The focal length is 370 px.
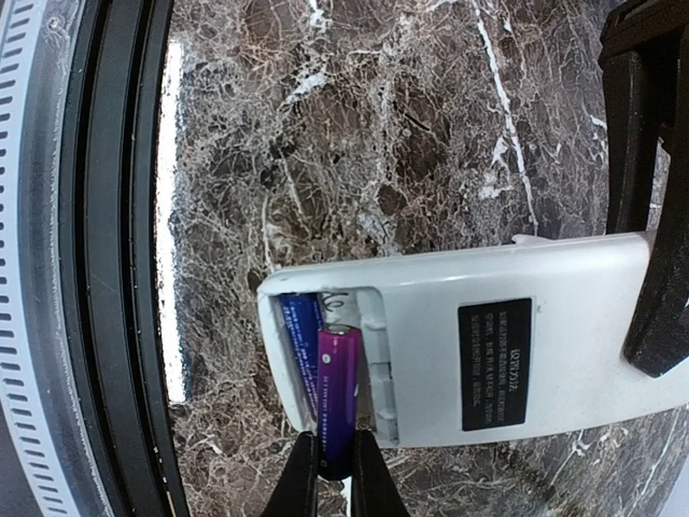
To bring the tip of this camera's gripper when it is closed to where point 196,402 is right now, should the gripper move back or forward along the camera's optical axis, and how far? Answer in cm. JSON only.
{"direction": "forward", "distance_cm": 9.8}

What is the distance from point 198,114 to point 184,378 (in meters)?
0.145

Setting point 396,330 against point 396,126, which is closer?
point 396,330

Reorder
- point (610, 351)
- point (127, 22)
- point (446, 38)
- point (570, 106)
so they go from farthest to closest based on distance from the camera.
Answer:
point (570, 106) → point (446, 38) → point (127, 22) → point (610, 351)

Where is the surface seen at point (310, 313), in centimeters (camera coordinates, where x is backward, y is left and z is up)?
(-9.1, 0.6, -1.4)

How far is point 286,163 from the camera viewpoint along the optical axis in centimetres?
18.8

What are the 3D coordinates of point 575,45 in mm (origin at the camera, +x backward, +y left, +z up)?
(-217, -193, 171)

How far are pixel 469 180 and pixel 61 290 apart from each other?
24.8 cm

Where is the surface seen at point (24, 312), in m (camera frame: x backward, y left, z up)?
(-0.163, 0.183, -0.032)

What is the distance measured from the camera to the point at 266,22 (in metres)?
0.176

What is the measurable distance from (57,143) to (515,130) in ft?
0.914

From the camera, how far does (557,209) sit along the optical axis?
0.226 meters

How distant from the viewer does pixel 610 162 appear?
82 mm

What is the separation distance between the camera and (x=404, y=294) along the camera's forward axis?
7.8 cm

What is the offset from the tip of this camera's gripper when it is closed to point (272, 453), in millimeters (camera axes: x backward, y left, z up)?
(-111, 38, -68)

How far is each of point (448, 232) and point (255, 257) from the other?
11.1 centimetres

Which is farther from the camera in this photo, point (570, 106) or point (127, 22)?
point (570, 106)

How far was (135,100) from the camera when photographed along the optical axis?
167 millimetres

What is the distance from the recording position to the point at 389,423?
0.091 meters

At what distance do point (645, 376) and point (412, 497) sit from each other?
21.7 cm

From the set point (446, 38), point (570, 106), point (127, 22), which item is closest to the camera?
point (127, 22)

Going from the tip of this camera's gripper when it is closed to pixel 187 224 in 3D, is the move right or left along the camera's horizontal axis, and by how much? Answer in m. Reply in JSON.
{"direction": "left", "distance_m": 0.076}

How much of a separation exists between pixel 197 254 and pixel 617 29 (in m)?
0.207

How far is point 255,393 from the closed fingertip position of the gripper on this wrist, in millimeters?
116

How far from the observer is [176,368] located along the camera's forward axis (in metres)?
0.188

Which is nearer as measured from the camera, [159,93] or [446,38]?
[159,93]

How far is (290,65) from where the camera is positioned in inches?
7.16
